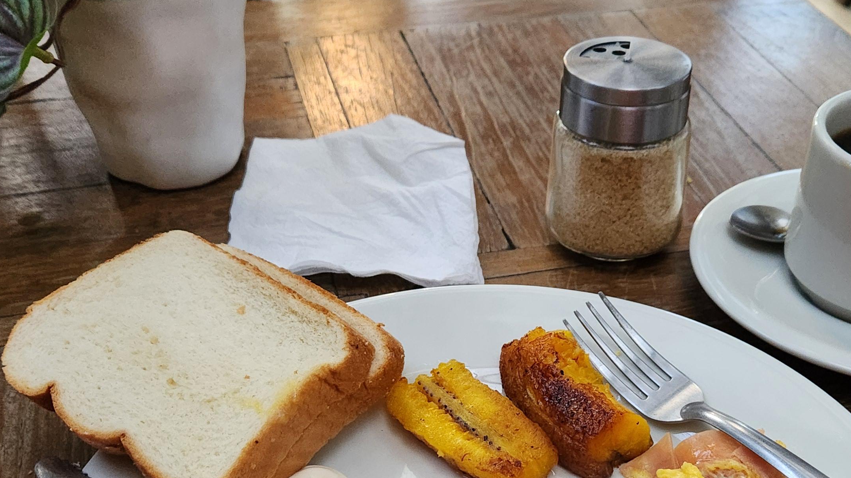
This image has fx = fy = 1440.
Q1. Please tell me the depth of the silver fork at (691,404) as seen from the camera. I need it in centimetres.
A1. 50.2

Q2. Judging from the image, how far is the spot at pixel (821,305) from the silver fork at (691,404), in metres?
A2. 0.081

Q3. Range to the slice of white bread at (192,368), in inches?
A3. 19.9

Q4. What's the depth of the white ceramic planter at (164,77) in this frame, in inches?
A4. 22.5

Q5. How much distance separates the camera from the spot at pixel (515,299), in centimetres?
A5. 54.3

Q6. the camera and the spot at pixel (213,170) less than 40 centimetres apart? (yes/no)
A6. no

